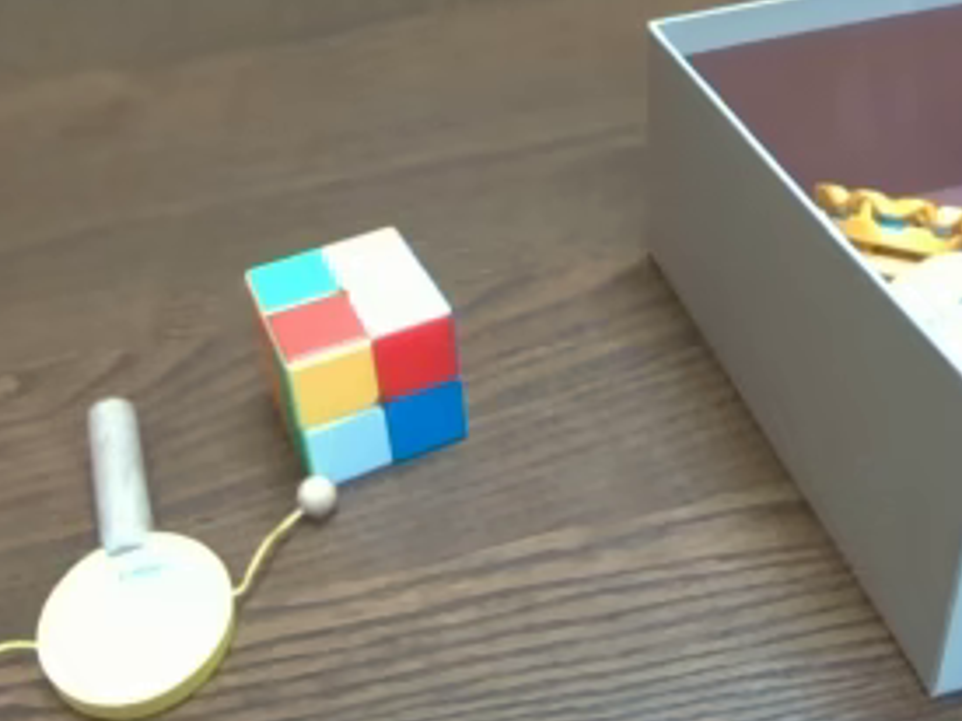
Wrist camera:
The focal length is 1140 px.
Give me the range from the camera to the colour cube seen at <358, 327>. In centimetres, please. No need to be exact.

It's about 32 centimetres away.

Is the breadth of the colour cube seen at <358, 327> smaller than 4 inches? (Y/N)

Y

